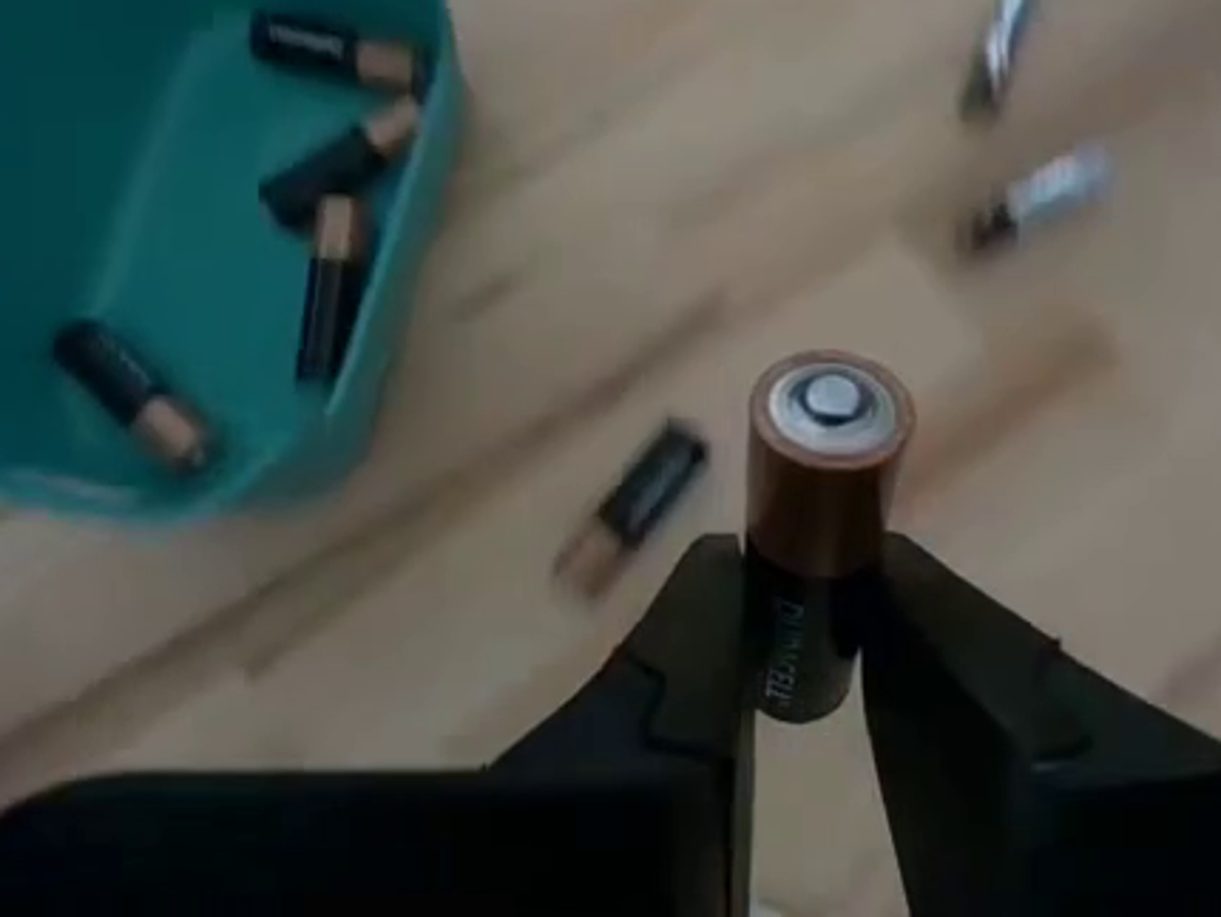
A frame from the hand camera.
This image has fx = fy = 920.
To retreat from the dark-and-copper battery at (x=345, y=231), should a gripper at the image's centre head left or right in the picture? Right
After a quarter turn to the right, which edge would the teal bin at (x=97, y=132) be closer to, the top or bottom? Top
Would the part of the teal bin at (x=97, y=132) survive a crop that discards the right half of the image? Yes
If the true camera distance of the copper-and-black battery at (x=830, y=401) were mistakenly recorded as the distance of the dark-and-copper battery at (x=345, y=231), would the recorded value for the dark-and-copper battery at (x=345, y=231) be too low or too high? Too low
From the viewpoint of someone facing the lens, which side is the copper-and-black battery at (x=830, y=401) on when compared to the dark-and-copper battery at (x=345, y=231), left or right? Left
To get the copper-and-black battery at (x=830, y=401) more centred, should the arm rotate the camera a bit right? Yes
